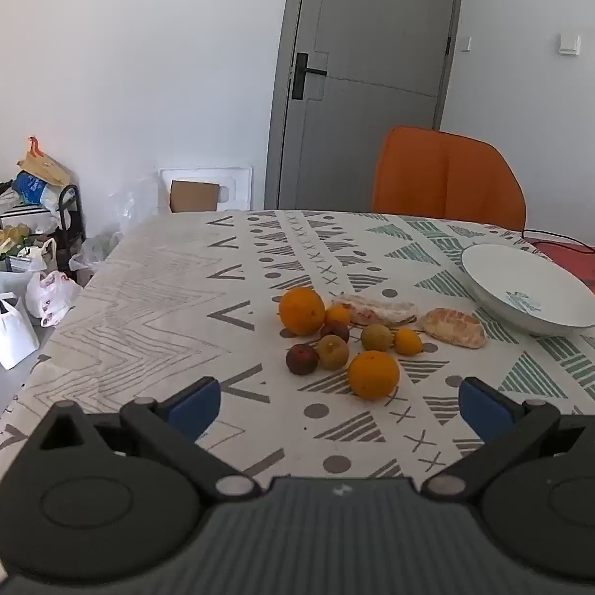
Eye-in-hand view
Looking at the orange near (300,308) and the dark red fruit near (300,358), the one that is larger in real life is the orange.
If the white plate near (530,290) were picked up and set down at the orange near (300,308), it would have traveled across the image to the left.
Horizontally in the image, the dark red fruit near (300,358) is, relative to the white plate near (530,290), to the left.
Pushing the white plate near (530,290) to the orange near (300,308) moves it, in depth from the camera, closer
